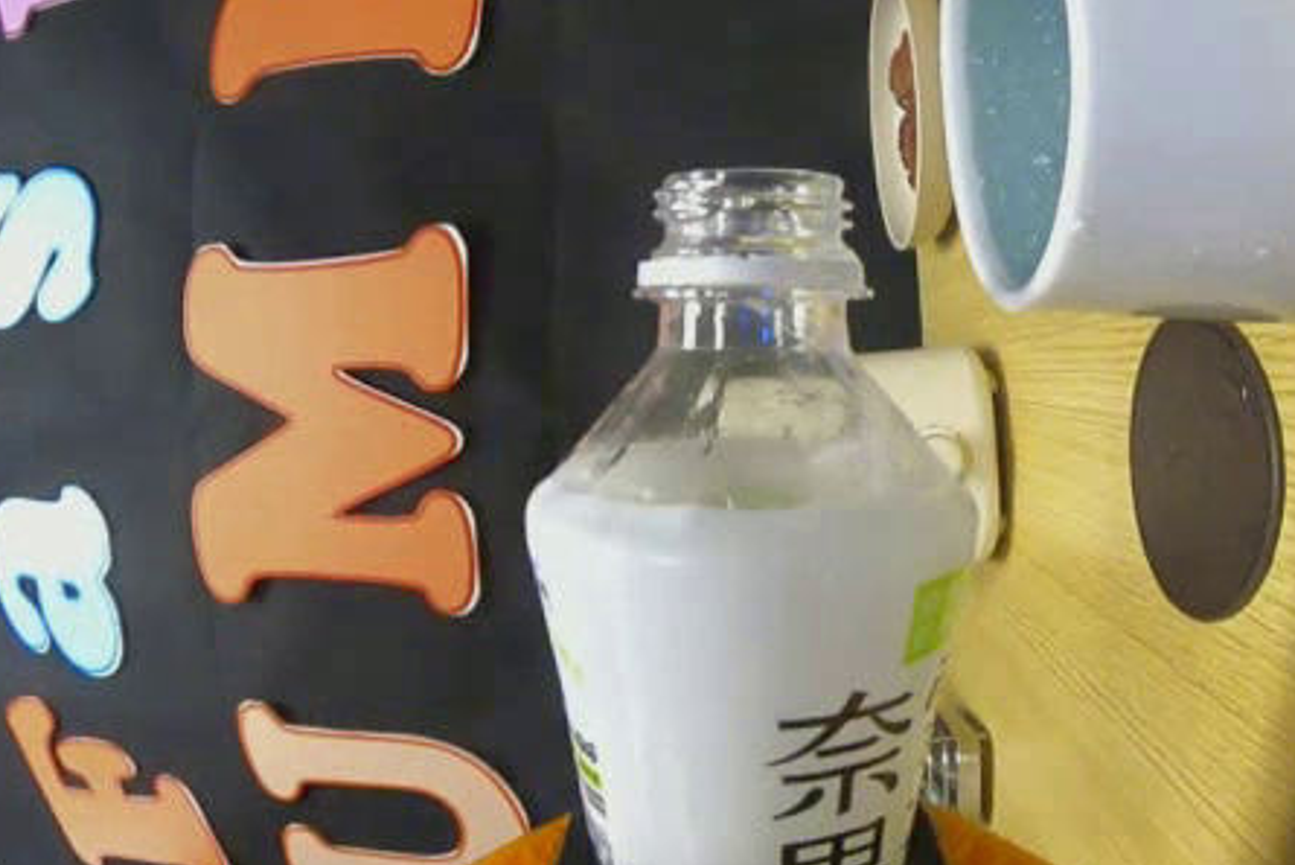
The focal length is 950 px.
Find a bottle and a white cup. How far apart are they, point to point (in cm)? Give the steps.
Bottle: at (746, 528), depth ~ 9.4 cm
White cup: at (1290, 83), depth ~ 7.6 cm
Difference across the image ~ 7.2 cm
Depth difference = 9.4 - 7.6 = 1.8 cm
Distance = sqrt(difference across the image**2 + depth difference**2) = sqrt(7.2**2 + 1.8**2) = 7.4 cm
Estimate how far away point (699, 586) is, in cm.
9.4
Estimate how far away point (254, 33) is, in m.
0.778
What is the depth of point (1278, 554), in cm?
18.1
